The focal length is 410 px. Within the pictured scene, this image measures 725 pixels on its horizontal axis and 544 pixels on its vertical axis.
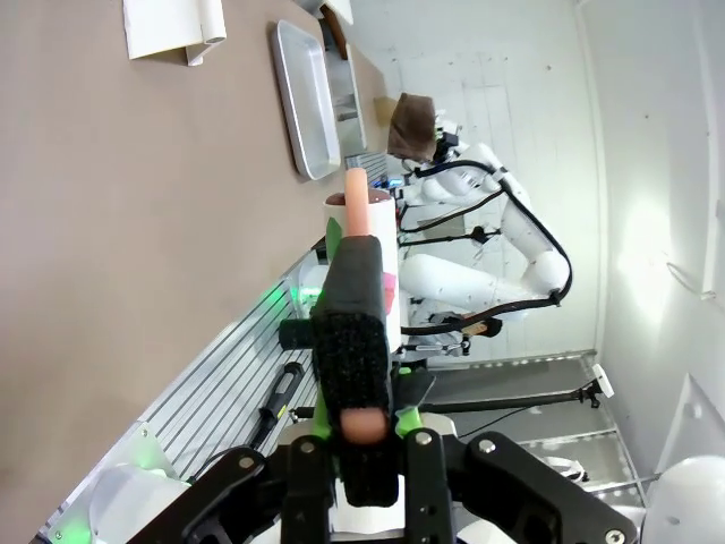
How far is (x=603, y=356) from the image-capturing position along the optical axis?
3841 millimetres

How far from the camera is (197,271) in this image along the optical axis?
0.470m

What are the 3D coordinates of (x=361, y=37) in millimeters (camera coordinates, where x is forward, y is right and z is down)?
(3395, -78, -2435)

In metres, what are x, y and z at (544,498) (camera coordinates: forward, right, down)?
(0.081, 0.040, 0.047)

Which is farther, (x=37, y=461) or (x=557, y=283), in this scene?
(x=557, y=283)

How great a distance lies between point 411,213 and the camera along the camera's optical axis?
2489 mm

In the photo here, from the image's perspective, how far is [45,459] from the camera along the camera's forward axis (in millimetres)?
229

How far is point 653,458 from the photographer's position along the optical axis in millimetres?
2578

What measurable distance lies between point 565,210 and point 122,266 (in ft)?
13.163

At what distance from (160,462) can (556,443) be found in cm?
337.6

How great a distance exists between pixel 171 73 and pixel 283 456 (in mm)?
494

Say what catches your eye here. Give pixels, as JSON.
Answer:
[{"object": "pink-tipped stick", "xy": [357, 210]}]

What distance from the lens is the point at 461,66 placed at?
10.999 ft

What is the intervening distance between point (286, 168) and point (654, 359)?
125.18 inches

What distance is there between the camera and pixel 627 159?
2.796 m

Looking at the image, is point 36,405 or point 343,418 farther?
point 36,405

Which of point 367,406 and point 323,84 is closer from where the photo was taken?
point 367,406

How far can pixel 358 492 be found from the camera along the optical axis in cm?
11.8
